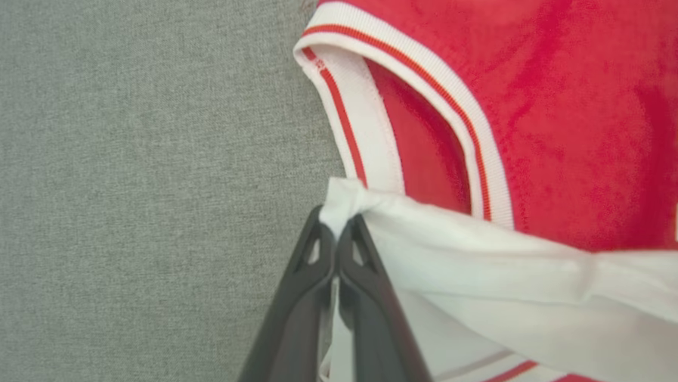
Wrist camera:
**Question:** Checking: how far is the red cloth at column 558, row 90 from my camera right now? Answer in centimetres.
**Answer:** I'd estimate 14.7 centimetres.

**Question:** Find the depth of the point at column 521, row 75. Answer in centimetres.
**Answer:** Approximately 14.6 centimetres.

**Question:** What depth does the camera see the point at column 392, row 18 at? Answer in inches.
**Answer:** About 5.5 inches from the camera.

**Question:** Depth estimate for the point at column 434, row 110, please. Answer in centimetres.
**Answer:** About 14.8 centimetres.

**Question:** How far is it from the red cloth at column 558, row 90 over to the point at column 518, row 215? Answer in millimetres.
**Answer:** roughly 51 millimetres

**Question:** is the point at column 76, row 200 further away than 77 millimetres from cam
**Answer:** Yep.

